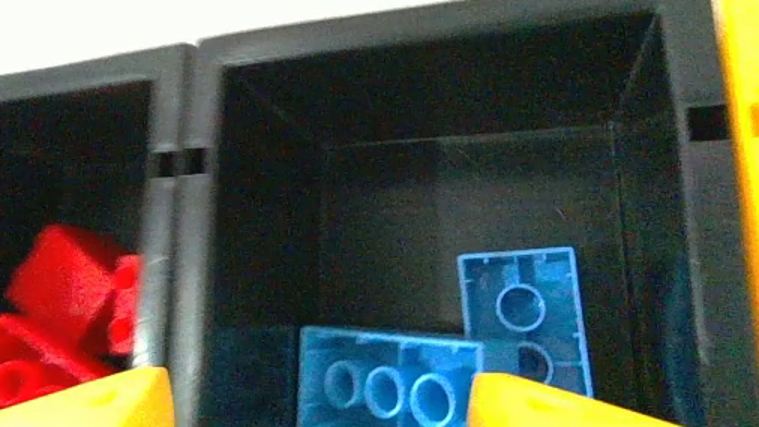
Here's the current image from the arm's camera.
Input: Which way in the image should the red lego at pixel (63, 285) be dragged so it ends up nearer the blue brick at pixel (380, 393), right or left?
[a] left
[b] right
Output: [b] right
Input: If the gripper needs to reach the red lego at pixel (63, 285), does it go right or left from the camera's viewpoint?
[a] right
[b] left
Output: [b] left
